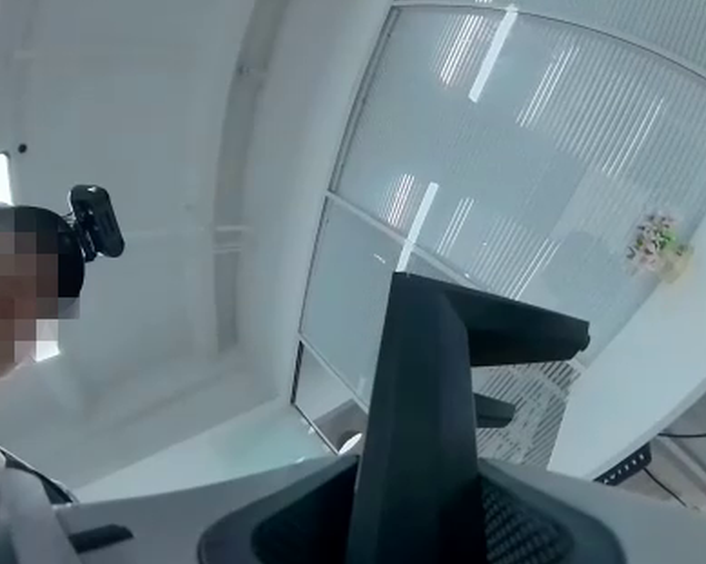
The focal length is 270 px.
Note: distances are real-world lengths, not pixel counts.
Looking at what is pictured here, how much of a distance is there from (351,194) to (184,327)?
2.164 metres

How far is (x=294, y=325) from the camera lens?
2044mm

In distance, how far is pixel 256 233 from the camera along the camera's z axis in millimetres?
2289

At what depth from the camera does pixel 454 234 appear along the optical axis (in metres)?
1.071

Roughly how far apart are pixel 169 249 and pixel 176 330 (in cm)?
85.8

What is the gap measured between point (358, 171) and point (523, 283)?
990 millimetres

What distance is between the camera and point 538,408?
2.759 feet

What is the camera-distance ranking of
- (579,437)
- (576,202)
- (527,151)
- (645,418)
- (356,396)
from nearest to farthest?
(645,418) → (579,437) → (576,202) → (527,151) → (356,396)

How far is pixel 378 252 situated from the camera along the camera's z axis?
4.527ft

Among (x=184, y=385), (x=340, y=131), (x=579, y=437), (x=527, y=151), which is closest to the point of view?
(x=579, y=437)

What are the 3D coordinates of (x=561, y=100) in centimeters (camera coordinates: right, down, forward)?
(66.3, -65.3, 70.1)

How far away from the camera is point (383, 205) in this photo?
1.328 m

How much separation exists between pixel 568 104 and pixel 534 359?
1.046 metres

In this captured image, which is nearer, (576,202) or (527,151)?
(576,202)

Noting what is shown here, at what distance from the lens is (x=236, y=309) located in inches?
114.45

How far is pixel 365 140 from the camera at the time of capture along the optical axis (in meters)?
1.373

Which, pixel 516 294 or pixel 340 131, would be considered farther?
pixel 340 131

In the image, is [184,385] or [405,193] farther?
[184,385]

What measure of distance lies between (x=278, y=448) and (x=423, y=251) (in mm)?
2064

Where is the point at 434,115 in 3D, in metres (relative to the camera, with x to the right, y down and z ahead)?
(0.320, -0.724, 1.076)

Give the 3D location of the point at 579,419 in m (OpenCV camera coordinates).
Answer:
(0.544, 0.323, 0.469)

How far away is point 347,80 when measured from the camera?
1353 millimetres

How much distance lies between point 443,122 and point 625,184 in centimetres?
72.8
